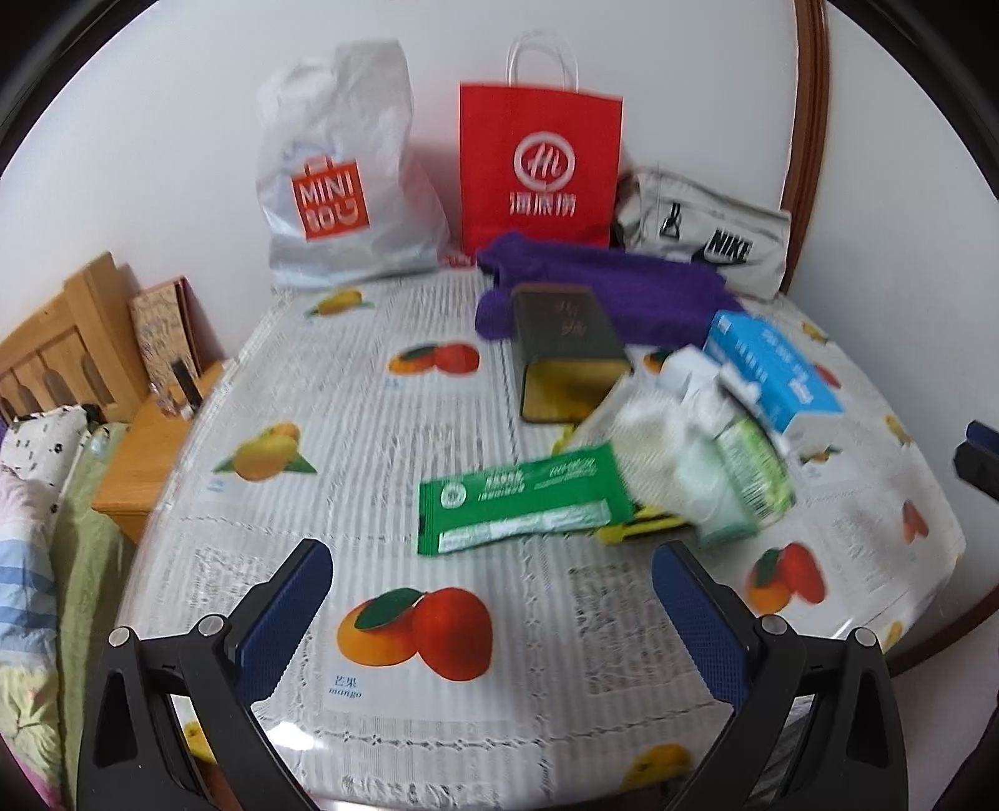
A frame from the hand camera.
Q1. For the shortest reach from an image edge to the purple towel seen at (x=657, y=302), should the arm enter from the right or left edge? Format: JSON
A1. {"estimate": "right"}

Q2. Pushing the purple towel seen at (x=657, y=302) from its left side in the image, would it travel toward the middle or the edge of the photo? Format: JSON
A2. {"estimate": "the edge"}

Q3. If your gaze crosses the photo side to side and lands on the green sachet seen at (x=570, y=491) earlier than the blue tissue pack, which edge is it heading toward, right or left? Format: JSON
A3. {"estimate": "right"}

Q4. For an arm entering from the right edge of the camera's view, which of the green sachet seen at (x=570, y=491) or the blue tissue pack is first in line? Format: JSON
A4. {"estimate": "the blue tissue pack"}

